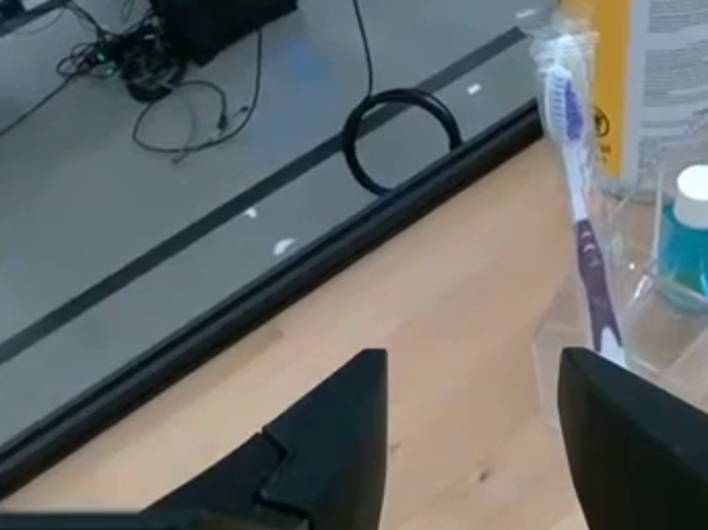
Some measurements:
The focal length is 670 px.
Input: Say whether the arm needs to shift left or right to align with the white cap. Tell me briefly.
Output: The lateral correction needed for the white cap is to the right.
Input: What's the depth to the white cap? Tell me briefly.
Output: The z-distance from the camera to the white cap is 11.9 inches.
